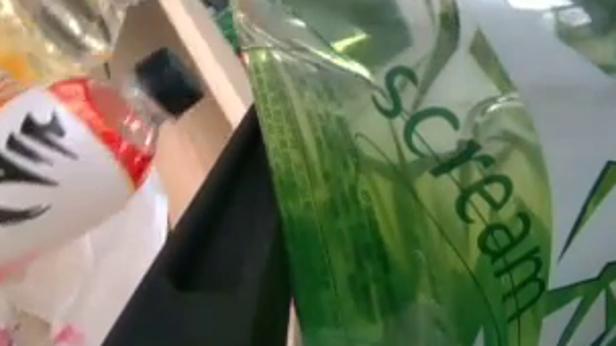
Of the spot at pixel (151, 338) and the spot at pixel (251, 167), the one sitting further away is the spot at pixel (251, 167).
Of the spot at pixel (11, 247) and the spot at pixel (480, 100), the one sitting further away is the spot at pixel (11, 247).
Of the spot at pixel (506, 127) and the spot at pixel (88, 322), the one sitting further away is the spot at pixel (88, 322).
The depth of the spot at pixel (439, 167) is 77 millimetres.
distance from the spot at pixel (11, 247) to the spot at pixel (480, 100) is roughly 282 millimetres
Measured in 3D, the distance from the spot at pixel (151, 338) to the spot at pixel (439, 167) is 38 millimetres.
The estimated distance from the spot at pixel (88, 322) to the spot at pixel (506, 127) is 411 millimetres.
